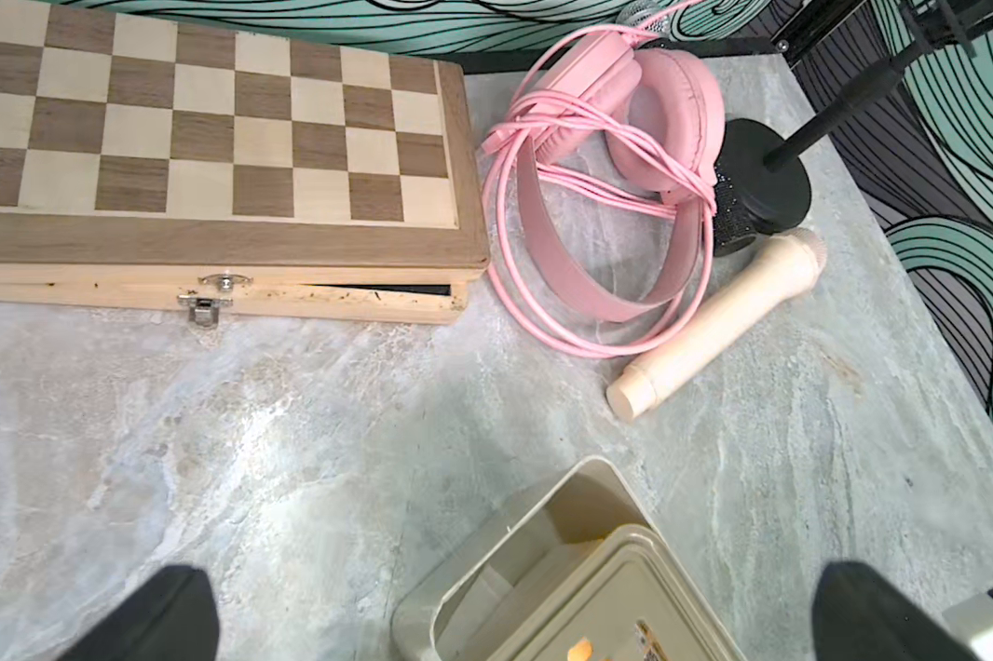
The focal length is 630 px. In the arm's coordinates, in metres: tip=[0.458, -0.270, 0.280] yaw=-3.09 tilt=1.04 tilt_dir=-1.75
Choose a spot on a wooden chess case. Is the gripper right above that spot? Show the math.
Wooden chess case: pixel (43, 114)
Spot straight below the gripper: (319, 623)
Offset right in the image ≈ -0.169 m
Offset up in the image ≈ 0.205 m
Image right, in the arm's axes = (cos(yaw), sin(yaw)) = (cos(-3.09), sin(-3.09)) = (-0.999, -0.052)
Image up, in the arm's axes = (-sin(yaw), cos(yaw)) = (0.052, -0.999)
Move = offset right × image right + offset up × image up = -0.169 × (-0.999, -0.052) + 0.205 × (0.052, -0.999) = (0.179, -0.196) m
Goal = tip + move = (0.458, -0.270) + (0.179, -0.196) = (0.637, -0.466) m
Length of the move = √(0.179² + (-0.196)²) = 0.265 m
Lined up (within 0.02 m)? 0.265 ≥ 0.02, so no
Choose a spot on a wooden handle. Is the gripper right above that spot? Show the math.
Wooden handle: pixel (782, 273)
Spot straight below the gripper: (319, 623)
Offset right in the image ≈ 0.307 m
Offset up in the image ≈ 0.216 m
Image right, in the arm's axes = (cos(yaw), sin(yaw)) = (cos(-3.09), sin(-3.09)) = (-0.999, -0.052)
Image up, in the arm's axes = (-sin(yaw), cos(yaw)) = (0.052, -0.999)
Move = offset right × image right + offset up × image up = 0.307 × (-0.999, -0.052) + 0.216 × (0.052, -0.999) = (-0.295, -0.232) m
Goal = tip + move = (0.458, -0.270) + (-0.295, -0.232) = (0.163, -0.502) m
Length of the move = √((-0.295)² + (-0.232)²) = 0.375 m
Lined up (within 0.02 m)? 0.375 ≥ 0.02, so no
